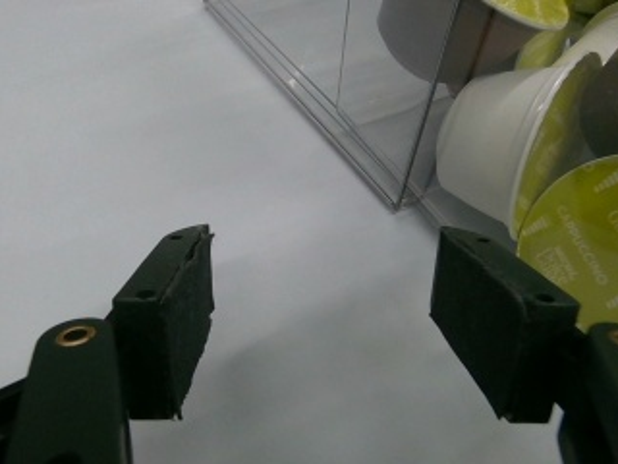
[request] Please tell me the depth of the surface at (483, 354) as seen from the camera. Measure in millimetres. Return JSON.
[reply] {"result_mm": 79}
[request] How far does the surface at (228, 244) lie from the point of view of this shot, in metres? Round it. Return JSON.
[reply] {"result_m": 0.15}
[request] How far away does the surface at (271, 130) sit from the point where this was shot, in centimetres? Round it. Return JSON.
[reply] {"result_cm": 18}
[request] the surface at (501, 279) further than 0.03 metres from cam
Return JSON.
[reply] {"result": true}
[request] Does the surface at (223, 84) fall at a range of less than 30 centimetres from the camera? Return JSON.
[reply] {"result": true}
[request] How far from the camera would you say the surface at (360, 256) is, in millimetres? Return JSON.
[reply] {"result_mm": 146}
